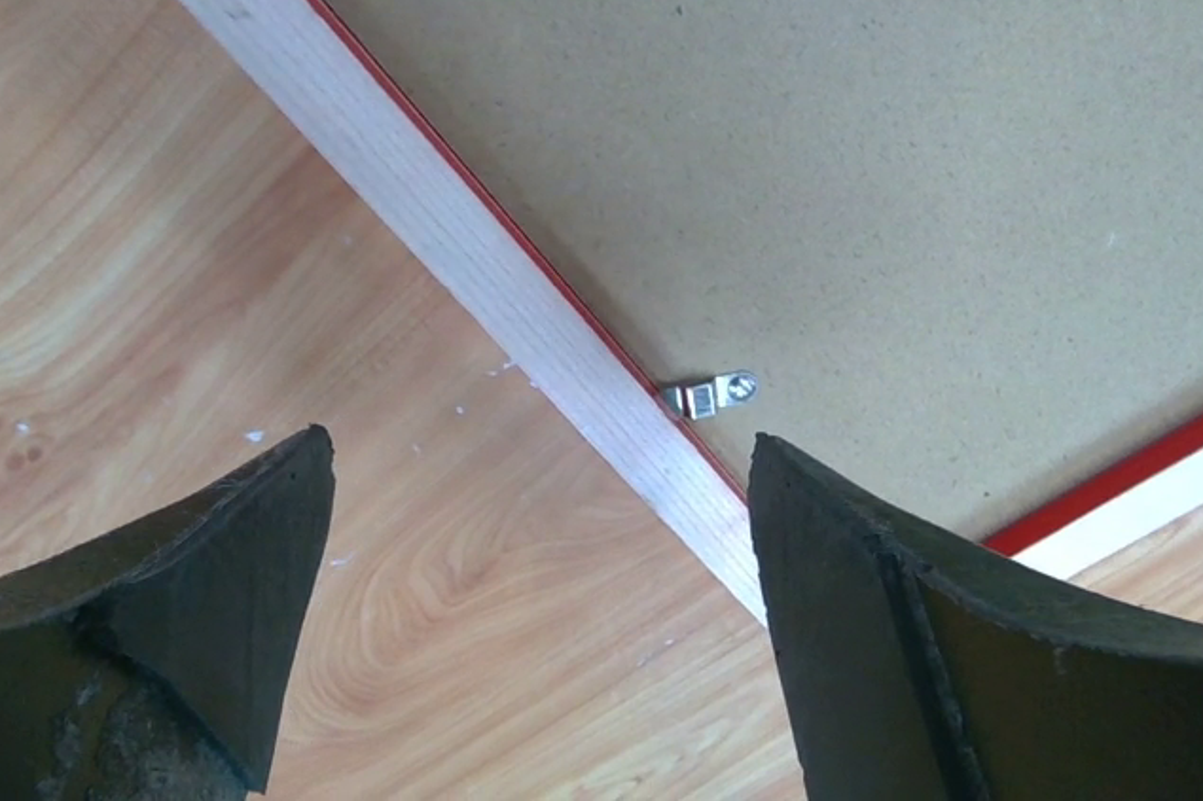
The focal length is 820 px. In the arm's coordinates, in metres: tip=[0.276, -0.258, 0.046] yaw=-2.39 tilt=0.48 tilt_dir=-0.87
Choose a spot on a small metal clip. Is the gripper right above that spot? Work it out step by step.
Small metal clip: at (694, 398)
Spot straight below the gripper: (535, 403)
Offset right in the image: about 0.035 m
Offset up in the image: about -0.004 m
Image right, in the arm's axes = (cos(yaw), sin(yaw)) = (cos(-2.39), sin(-2.39)) = (-0.731, -0.683)
Image up, in the arm's axes = (-sin(yaw), cos(yaw)) = (0.683, -0.731)
Move = offset right * image right + offset up * image up = 0.035 * (-0.731, -0.683) + (-0.004) * (0.683, -0.731) = (-0.028, -0.021) m
Target = tip + move = (0.276, -0.258) + (-0.028, -0.021) = (0.248, -0.279) m
Distance to move = sqrt((-0.028)^2 + (-0.021)^2) = 0.035 m
Lined up (within 0.02 m)? 0.035 >= 0.02, so no
